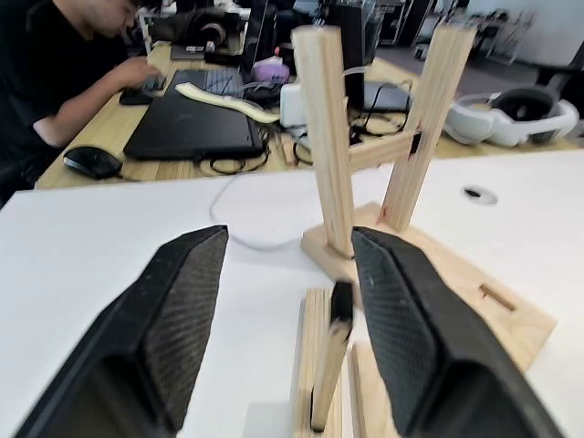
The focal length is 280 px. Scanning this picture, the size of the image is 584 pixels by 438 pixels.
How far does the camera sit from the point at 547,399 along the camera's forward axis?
236 millimetres

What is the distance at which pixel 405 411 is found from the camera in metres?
0.06

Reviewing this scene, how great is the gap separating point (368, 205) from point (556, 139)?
59.1 cm

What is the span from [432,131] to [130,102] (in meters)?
0.75

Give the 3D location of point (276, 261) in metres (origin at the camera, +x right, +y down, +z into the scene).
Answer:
(-0.017, 0.044, 0.340)

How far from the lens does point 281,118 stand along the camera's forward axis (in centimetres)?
63.5

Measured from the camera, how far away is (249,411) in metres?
0.22

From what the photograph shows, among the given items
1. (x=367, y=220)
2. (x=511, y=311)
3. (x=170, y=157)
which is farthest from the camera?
(x=170, y=157)

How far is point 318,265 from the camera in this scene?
1.099 feet

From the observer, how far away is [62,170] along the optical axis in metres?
0.48

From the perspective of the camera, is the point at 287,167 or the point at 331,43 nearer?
the point at 331,43

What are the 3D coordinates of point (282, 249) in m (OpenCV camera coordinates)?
(-0.010, 0.031, 0.355)

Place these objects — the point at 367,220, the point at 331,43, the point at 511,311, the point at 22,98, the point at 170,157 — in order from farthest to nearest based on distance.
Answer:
the point at 22,98
the point at 170,157
the point at 367,220
the point at 511,311
the point at 331,43

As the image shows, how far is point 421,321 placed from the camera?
2.21 inches

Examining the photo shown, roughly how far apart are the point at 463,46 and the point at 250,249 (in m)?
0.29

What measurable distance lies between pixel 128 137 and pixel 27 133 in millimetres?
359

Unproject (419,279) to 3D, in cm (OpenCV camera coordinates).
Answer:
(2.9, 1.2, 6.3)

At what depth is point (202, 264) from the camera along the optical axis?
0.254ft

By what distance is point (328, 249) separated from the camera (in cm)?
32.2

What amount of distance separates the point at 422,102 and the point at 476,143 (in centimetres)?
44.9

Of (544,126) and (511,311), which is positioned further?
(544,126)

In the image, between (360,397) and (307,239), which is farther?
(307,239)

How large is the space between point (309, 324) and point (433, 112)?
0.24 metres
